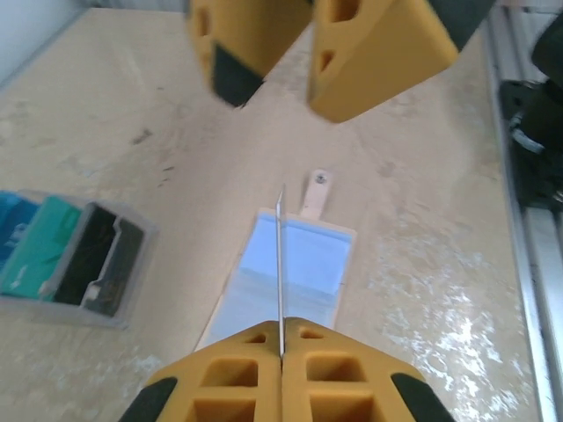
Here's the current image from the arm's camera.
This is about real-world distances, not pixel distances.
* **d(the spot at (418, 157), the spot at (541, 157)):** 12.6 cm
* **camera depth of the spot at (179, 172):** 40.7 cm
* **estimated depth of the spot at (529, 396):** 25.6 cm
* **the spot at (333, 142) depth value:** 41.7 cm
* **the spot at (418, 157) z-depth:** 39.4 cm
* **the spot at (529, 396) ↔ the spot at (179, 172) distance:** 38.8 cm
